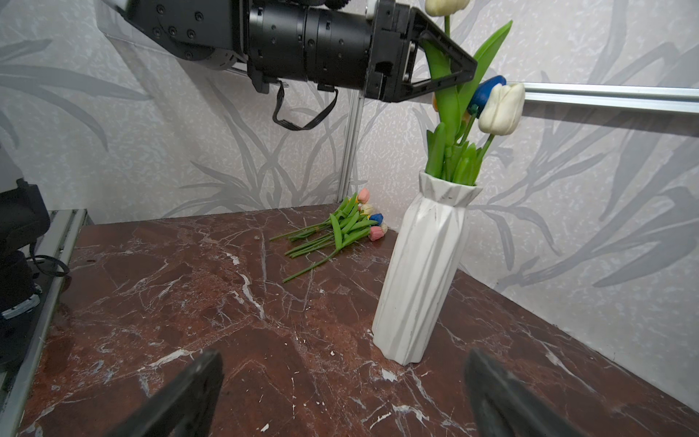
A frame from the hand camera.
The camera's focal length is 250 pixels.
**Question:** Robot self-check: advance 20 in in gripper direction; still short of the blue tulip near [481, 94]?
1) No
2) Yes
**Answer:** 1

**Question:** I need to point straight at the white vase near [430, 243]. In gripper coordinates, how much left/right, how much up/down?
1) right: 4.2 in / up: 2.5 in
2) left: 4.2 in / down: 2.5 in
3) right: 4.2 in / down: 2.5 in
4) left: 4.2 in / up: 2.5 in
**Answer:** 3

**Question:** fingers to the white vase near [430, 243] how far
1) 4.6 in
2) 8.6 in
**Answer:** 2

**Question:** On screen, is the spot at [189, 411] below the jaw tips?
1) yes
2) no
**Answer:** 1

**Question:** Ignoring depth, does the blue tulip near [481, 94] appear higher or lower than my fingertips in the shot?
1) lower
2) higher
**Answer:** 2

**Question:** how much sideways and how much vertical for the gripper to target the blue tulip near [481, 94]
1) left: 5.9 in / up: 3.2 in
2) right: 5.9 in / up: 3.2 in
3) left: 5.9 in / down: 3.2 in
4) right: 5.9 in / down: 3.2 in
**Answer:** 2

